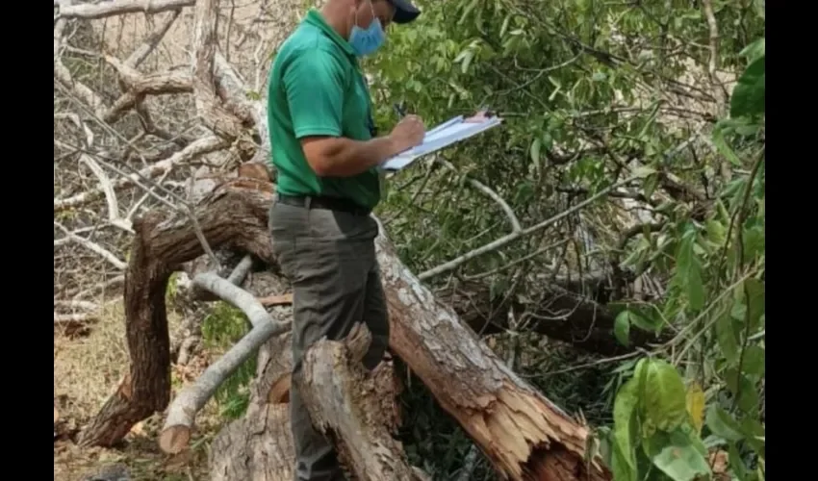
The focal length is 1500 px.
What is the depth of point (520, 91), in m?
5.77
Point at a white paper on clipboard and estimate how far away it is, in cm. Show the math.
Pixel: (442, 139)
Opposite edges: (380, 167), (499, 117)
Size in pixels = sqrt((499 - 380)^2 + (167 - 117)^2) = 129 px
Physical size ≈ 39.2 cm
Distance from the camera = focal length * physical size / size in pixels = 1500 * 39.2 / 129 = 455.8 cm
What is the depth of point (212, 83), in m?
6.74
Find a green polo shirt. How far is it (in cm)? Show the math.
Pixel: (318, 110)
Opposite edges: (308, 13), (327, 194)
Size in pixels = sqrt((327 - 308)^2 + (194 - 13)^2) = 182 px
Physical size ≈ 54.1 cm
Distance from the camera = focal length * physical size / size in pixels = 1500 * 54.1 / 182 = 445.9 cm
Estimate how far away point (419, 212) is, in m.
6.07
